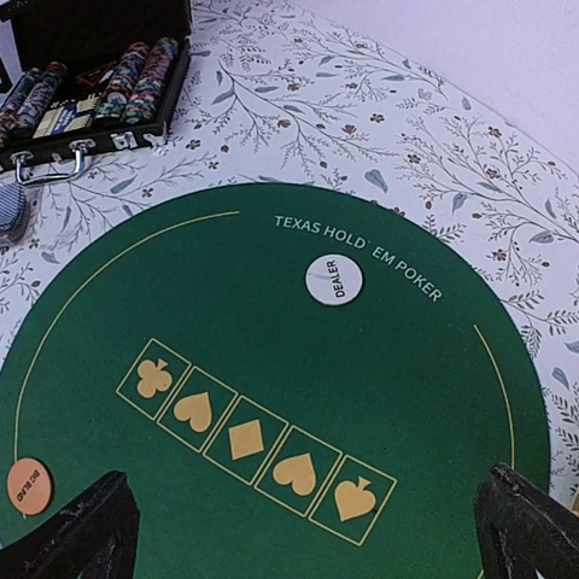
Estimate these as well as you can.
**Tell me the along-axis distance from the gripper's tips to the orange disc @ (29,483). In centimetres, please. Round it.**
~11 cm

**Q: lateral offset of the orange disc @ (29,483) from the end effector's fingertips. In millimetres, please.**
227 mm to the left

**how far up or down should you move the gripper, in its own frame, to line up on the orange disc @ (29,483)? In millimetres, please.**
173 mm down

